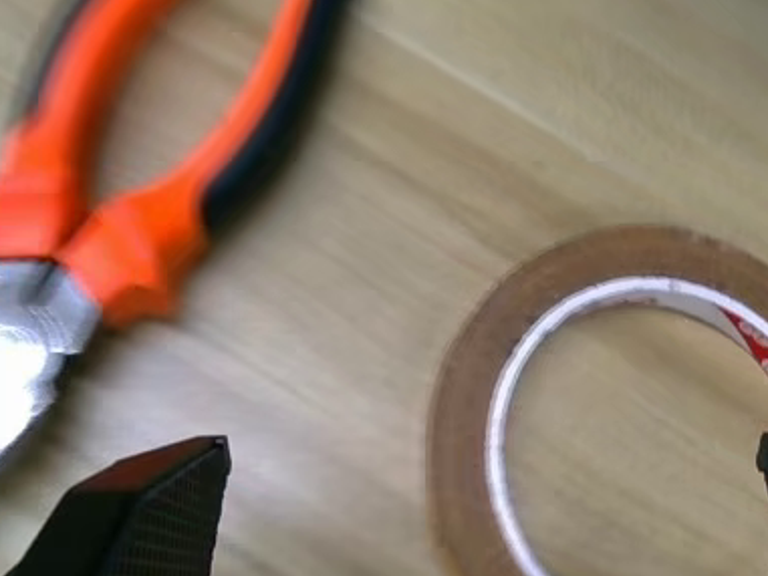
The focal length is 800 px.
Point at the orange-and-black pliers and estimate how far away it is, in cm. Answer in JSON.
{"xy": [69, 270], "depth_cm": 15.5}
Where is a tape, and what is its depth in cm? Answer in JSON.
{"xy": [678, 270], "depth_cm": 19.0}
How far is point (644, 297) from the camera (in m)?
0.191
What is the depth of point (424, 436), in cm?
17.8
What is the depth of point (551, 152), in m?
0.197
